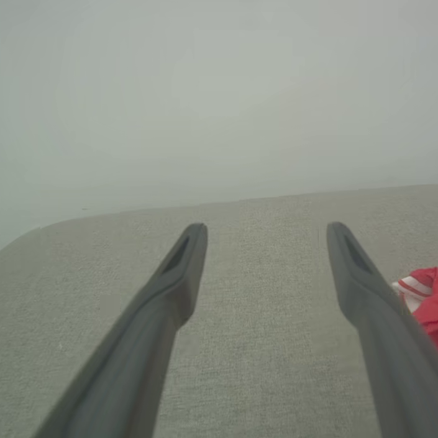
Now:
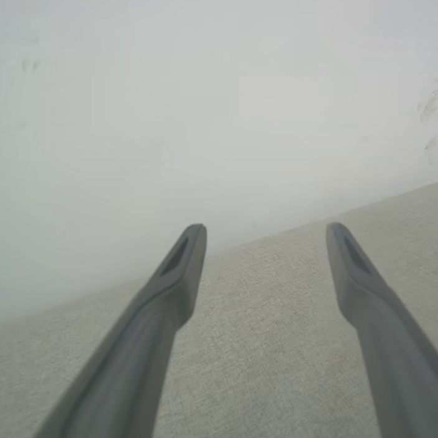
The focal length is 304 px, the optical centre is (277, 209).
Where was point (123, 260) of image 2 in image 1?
[276, 182]
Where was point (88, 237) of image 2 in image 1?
[257, 158]
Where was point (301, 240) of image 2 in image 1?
[432, 187]
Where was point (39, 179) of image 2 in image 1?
[236, 108]
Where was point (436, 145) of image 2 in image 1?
out of view
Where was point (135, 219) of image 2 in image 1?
[292, 151]
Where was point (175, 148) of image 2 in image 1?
[335, 97]
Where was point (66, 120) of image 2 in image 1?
[263, 65]
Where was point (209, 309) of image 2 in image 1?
[357, 216]
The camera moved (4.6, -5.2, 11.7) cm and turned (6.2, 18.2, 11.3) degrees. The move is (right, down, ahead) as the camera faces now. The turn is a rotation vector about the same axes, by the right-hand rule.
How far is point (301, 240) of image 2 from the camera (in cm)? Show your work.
In image 1: (432, 187)
Lens distortion: small
Without the rotation = (432, 187) rotated by (-6.2, -18.2, -11.3) degrees = (321, 203)
Parallax in y = 203 − 240 = -37 px
Pixels from centre = 203 − 209 = -6 px
Depth = (focal length × move down − pixels from centre × move ahead) ÷ parallax = (304 × (-5.2) − (-6) × 11.7) ÷ (-37) = (-1580.8 − (-70.2)) ÷ (-37) = -1510.6 ÷ (-37) = 40.8 cm
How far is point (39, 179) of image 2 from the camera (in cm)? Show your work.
In image 1: (236, 108)
Lens distortion: too large to triangulate
Depth by eye ≈ 40.8 cm
